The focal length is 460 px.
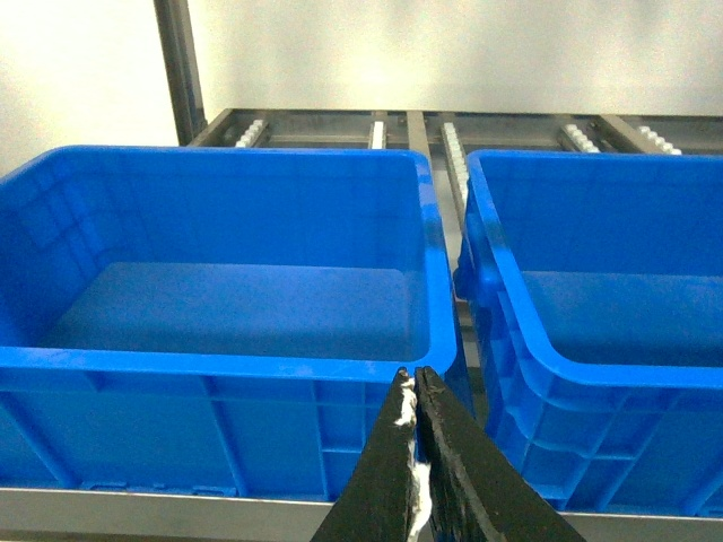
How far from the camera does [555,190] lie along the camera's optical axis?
1.703ft

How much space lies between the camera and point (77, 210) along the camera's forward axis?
21.01 inches

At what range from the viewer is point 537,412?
11.09 inches

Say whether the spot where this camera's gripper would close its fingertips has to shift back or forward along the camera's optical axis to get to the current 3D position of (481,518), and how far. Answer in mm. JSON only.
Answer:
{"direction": "back", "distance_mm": 37}

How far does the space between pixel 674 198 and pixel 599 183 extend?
9.4 centimetres

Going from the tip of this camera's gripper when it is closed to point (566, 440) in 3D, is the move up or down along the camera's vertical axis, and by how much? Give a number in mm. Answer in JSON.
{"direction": "down", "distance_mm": 82}

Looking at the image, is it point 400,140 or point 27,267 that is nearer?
point 27,267

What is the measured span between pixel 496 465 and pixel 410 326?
1.425 ft

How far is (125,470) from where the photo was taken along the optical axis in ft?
1.104

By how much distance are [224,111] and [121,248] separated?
60.5cm

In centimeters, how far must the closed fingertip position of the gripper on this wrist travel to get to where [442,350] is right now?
17.0

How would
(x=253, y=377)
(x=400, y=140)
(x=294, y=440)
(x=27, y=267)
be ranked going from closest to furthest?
1. (x=253, y=377)
2. (x=294, y=440)
3. (x=27, y=267)
4. (x=400, y=140)

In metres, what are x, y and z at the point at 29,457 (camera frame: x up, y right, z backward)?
(-0.127, -0.243, -0.322)

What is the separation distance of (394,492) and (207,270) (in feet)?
1.850

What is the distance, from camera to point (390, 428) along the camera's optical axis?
7.9 cm

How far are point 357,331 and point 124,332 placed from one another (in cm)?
25.9

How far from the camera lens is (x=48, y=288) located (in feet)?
1.636

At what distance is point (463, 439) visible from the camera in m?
0.076

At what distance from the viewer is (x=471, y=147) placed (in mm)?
1096

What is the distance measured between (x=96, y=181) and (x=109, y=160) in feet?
0.110

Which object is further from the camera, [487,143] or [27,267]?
[487,143]

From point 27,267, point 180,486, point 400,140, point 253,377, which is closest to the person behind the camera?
point 253,377

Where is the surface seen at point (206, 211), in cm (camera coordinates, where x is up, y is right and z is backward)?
(8.4, -20.1, -55.2)

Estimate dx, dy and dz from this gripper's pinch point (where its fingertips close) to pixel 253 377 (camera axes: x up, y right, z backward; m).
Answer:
(-0.031, -0.074, -0.149)

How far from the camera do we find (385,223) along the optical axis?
0.547 meters

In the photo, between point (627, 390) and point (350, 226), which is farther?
point (350, 226)

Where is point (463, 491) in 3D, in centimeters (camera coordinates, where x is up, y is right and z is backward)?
(-3.3, 1.4, -7.0)
